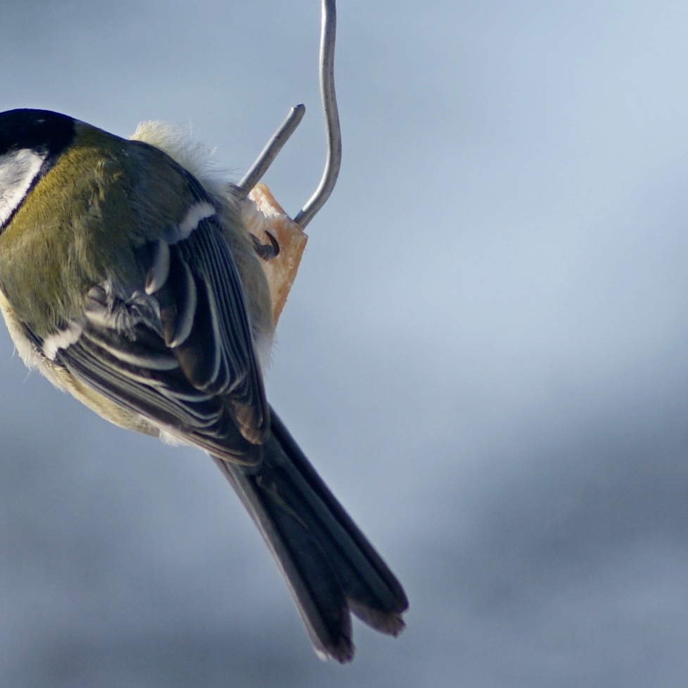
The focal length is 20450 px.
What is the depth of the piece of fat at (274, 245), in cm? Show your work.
Edges: (257, 183), (275, 325)
Actual size: about 3.1 cm
Apparent size = sqrt((275 - 257)^2 + (325 - 183)^2) = 143 px
Distance from the camera = focal length * actual size / apparent size = 20450 * 3.1 / 143 = 443.3 cm
